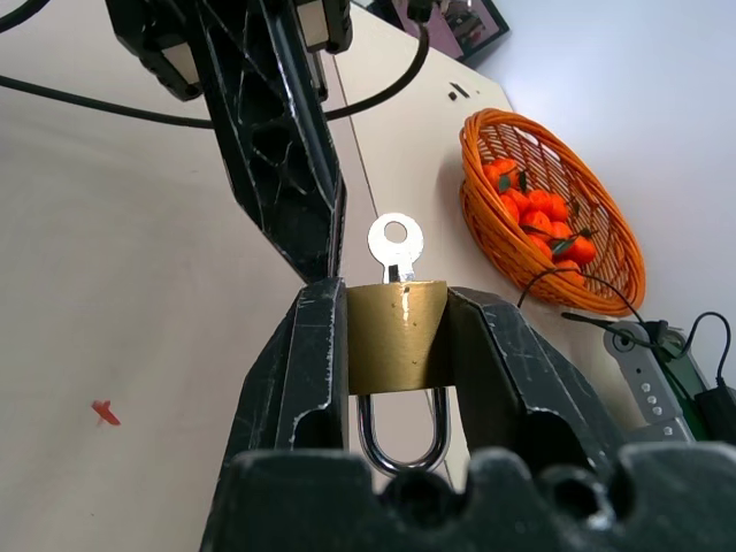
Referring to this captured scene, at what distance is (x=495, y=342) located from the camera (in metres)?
0.073

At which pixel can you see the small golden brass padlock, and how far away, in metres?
[396,337], 0.091 metres

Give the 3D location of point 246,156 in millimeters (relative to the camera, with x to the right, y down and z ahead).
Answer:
(-27, -28, 105)

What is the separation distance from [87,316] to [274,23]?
0.660 ft

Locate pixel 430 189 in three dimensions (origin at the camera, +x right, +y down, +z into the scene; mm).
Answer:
(72, -93, 488)

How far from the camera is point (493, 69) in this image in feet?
2.673

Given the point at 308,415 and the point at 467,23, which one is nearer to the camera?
the point at 308,415

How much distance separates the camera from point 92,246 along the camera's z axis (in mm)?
258

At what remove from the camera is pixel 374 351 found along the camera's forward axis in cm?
9.2

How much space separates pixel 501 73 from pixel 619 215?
37.3 cm

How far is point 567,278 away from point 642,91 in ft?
1.228

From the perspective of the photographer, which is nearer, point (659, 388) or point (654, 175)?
point (659, 388)

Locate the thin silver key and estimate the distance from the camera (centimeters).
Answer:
(396, 247), 10.7 centimeters

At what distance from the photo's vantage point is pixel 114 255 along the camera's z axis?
0.860 ft

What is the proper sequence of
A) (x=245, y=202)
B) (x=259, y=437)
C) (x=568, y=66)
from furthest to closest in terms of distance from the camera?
(x=568, y=66)
(x=245, y=202)
(x=259, y=437)

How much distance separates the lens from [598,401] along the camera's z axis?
6.3cm

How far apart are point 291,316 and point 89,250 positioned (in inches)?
8.85

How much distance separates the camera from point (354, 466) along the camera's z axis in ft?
0.169

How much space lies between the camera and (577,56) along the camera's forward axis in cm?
69.6
